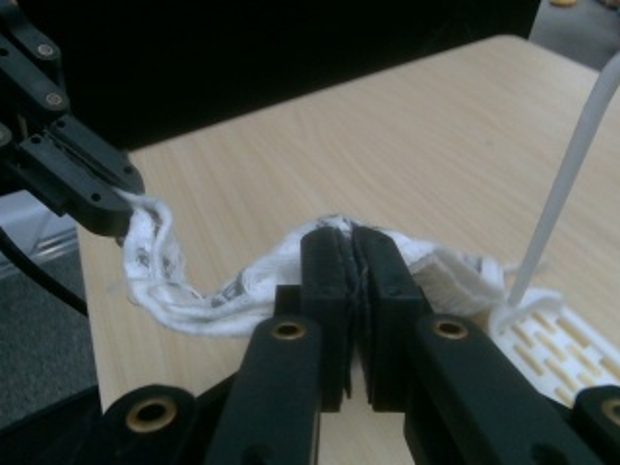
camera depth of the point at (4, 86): 14.6 centimeters.
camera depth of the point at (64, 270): 116.9 centimeters.
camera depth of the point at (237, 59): 102.6 centimeters.
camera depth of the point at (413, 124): 45.1 centimeters.
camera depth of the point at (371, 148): 42.8 centimeters.
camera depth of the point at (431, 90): 49.8 centimeters.
